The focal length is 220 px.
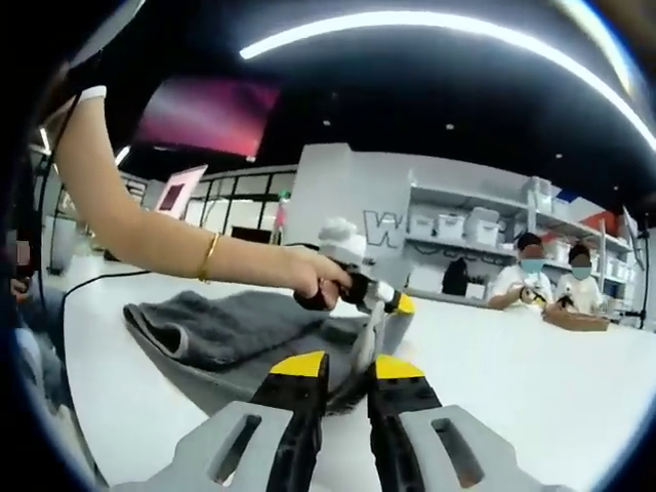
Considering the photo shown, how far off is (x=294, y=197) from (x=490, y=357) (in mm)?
3092

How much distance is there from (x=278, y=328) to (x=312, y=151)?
3.301m

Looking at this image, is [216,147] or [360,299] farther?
[216,147]

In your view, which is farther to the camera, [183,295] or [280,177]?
[280,177]

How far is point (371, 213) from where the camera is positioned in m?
2.933

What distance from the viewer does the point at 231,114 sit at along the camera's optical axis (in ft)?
2.027

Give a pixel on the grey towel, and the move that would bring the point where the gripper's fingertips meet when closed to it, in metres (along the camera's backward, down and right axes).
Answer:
(231, 330), offset (-0.087, 0.029, -0.137)

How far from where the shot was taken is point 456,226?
1988mm

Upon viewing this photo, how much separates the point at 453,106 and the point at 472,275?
6.878 feet

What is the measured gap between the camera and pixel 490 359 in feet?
0.910

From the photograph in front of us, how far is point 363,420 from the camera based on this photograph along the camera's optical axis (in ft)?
0.457

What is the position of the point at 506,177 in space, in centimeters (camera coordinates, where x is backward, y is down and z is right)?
(-234.3, -115.2, 242.9)

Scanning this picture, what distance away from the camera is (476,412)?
0.459 ft

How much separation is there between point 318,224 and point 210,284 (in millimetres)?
2502

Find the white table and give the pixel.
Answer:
(534, 378)

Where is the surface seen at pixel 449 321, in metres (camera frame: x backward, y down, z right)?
(-0.579, 0.197, 0.328)

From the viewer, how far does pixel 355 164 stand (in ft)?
10.092

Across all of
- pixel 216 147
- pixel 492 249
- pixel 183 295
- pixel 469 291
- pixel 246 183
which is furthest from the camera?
pixel 246 183

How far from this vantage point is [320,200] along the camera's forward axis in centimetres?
298.5
